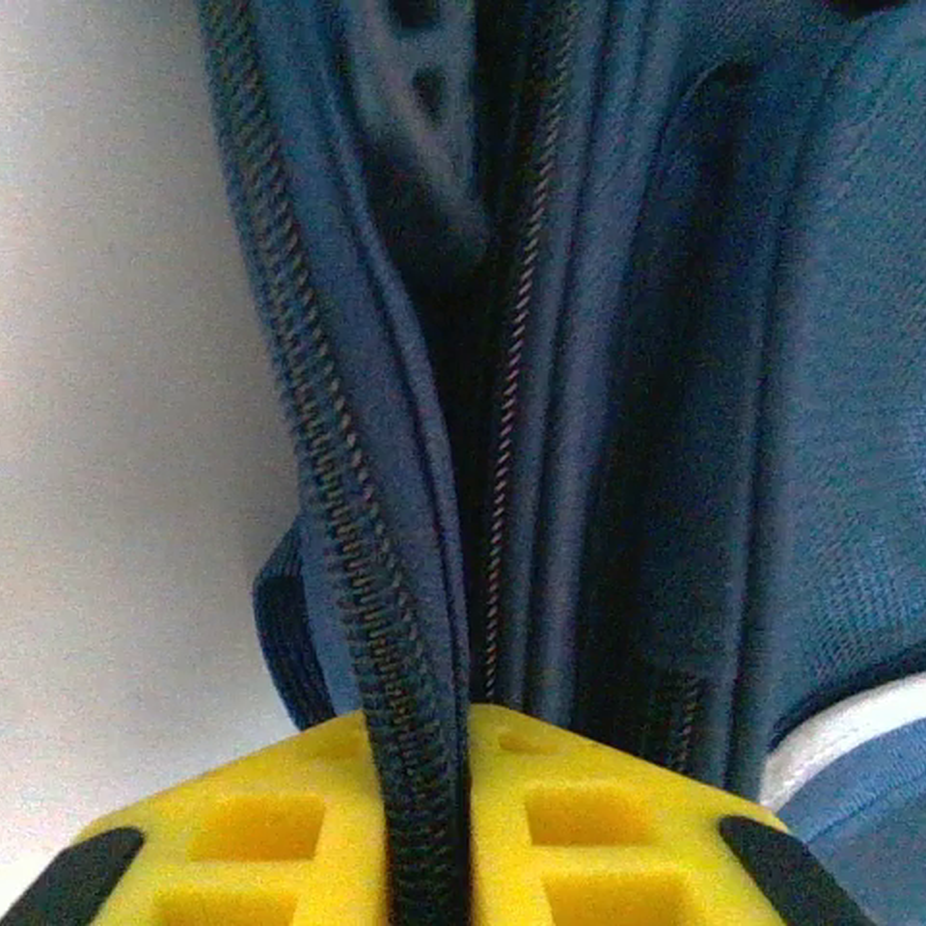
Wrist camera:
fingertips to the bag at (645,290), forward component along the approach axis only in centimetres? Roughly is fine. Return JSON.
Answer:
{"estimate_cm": 5}
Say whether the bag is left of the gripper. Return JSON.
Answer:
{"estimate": false}
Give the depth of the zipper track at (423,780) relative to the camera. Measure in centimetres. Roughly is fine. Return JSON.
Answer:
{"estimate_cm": 7}
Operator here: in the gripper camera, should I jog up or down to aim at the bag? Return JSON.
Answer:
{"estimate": "up"}
